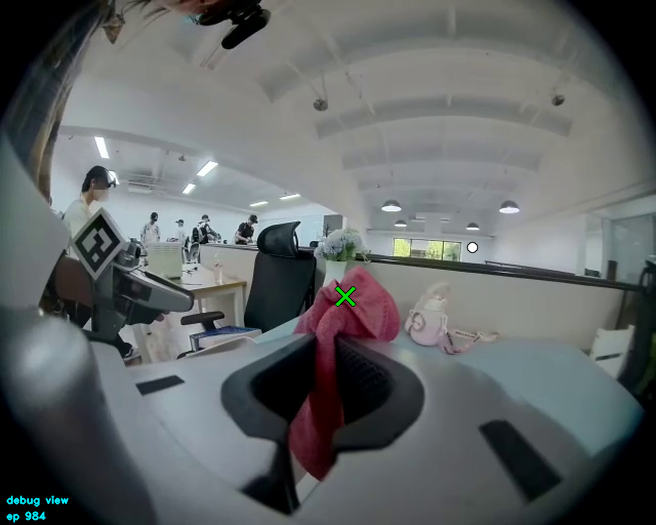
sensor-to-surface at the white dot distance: 4.29m
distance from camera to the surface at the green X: 0.11m
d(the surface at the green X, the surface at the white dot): 6.56m
